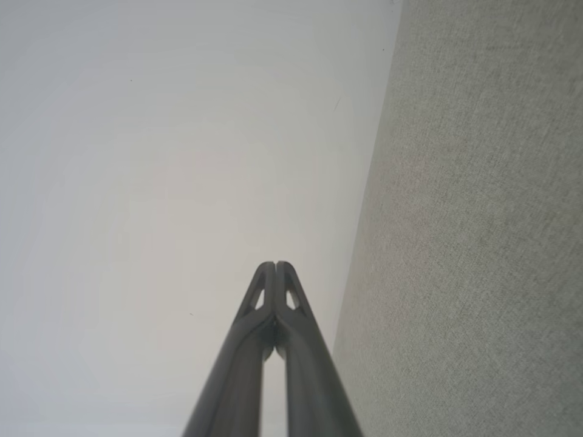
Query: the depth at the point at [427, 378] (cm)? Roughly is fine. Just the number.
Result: 23
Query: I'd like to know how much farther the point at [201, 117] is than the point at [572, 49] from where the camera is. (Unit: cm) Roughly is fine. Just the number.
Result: 38
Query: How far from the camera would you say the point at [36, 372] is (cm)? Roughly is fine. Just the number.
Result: 70
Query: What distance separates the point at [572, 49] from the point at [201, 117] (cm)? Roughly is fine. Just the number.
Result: 48
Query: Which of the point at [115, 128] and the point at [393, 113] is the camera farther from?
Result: point at [115, 128]
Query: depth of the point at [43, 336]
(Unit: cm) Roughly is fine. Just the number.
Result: 66
